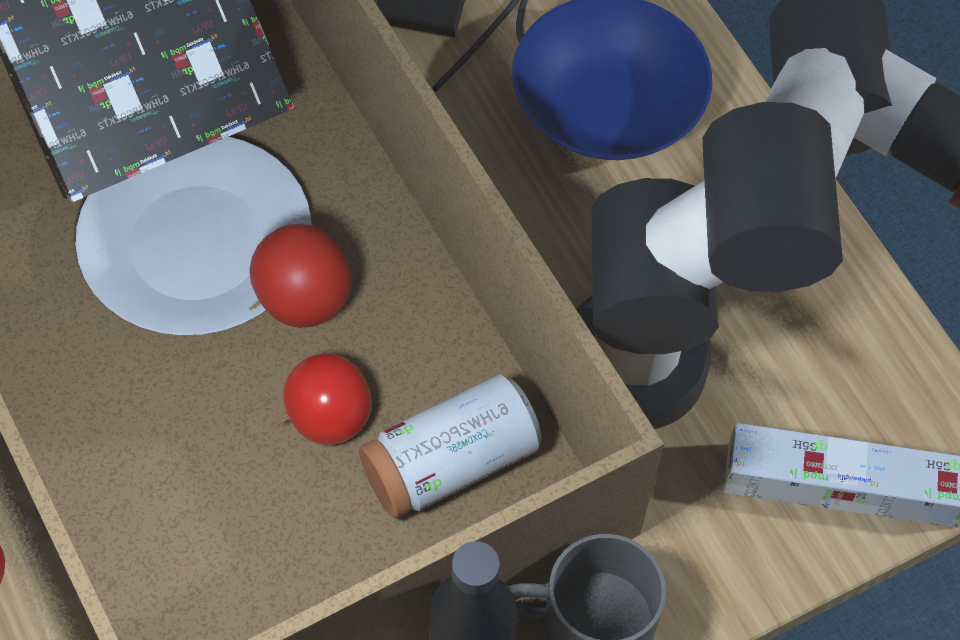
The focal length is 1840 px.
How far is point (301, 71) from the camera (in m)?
1.63
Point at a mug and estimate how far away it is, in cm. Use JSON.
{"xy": [599, 592], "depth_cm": 140.1}
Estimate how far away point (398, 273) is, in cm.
153.1
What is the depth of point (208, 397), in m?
1.47
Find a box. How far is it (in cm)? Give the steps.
Pixel: (844, 475)
Opposite edges: (840, 509), (850, 440)
Span in the image = sqrt((850 - 840)^2 + (509 - 440)^2) = 70 px
Actual span: about 5.5 cm
Depth = focal length * actual span / span in the image = 1840 * 5.5 / 70 = 144.6 cm
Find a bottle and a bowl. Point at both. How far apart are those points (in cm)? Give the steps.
Bottle: pixel (473, 599), depth: about 118.6 cm
Bowl: pixel (612, 77), depth: about 162.9 cm
Difference in the image plane: about 41.4 cm
Depth difference = 162.9 - 118.6 = 44.3 cm
Total distance = sqrt(difference in the image plane^2 + depth difference^2) = sqrt(41.4^2 + 44.3^2) = 60.6 cm
